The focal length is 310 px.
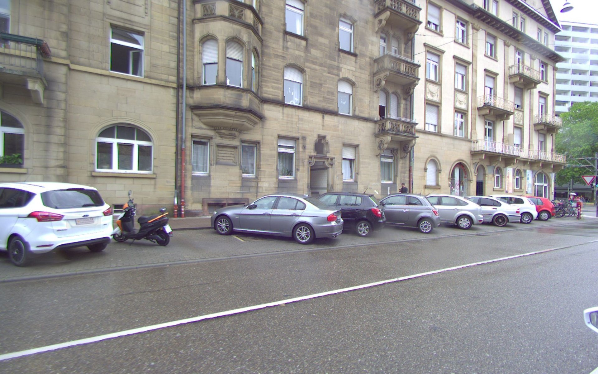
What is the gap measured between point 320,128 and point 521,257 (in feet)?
37.8

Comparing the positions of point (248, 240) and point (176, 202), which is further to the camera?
point (176, 202)

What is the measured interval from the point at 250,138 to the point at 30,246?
10004 mm

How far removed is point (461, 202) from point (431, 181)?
8.89 meters

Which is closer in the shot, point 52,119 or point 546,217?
point 52,119

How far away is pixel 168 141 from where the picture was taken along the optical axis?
507 inches

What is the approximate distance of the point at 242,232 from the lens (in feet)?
33.4

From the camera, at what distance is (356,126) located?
18.4 m

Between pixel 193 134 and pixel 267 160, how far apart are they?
367cm

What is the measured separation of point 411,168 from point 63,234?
19.5 m

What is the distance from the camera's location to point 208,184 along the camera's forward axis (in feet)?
45.3

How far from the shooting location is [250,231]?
10.4m

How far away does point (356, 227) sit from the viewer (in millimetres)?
10987

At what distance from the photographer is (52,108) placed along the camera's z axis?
415 inches

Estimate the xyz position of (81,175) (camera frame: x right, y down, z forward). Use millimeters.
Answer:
(-8130, -470, 11331)

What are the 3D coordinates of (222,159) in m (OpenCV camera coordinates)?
(-3.66, -1.32, 14.25)

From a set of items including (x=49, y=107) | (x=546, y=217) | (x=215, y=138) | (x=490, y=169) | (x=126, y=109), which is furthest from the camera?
(x=490, y=169)

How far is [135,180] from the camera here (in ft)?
40.3

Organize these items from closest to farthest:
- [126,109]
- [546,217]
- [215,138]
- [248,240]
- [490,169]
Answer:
[248,240]
[126,109]
[215,138]
[546,217]
[490,169]

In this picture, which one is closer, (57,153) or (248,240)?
(248,240)

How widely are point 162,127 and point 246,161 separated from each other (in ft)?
13.7

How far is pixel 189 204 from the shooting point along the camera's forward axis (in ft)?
43.8

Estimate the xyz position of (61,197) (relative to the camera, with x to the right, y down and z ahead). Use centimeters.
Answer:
(-486, 15, 622)
